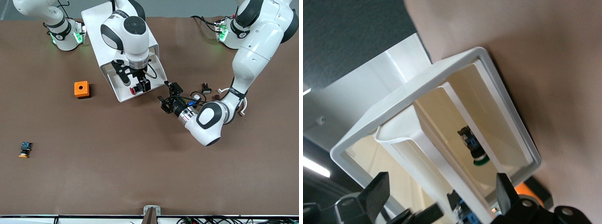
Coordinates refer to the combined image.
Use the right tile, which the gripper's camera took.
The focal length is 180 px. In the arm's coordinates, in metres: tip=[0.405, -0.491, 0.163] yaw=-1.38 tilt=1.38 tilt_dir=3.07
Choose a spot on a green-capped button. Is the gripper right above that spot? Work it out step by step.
Green-capped button: at (478, 158)
Where the gripper would land: (573, 78)
Offset right in the picture ~ 0.019 m (measured parallel to the ground, though from here the point appears left of the landing spot)
Offset up in the picture ~ -0.189 m
Picture right, in the arm's axes = (cos(yaw), sin(yaw)) = (cos(-1.38), sin(-1.38)) = (0.190, -0.982)
Picture up, in the arm's axes = (-sin(yaw), cos(yaw)) = (0.982, 0.190)
Move = offset right * picture right + offset up * picture up = 0.019 * (0.190, -0.982) + (-0.189) * (0.982, 0.190) = (-0.182, -0.055) m
Goal = tip + move = (0.405, -0.491) + (-0.182, -0.055) = (0.223, -0.546) m
Length of the move = sqrt((-0.182)**2 + (-0.055)**2) = 0.190 m
Lined up (within 0.02 m)? 0.190 >= 0.02, so no
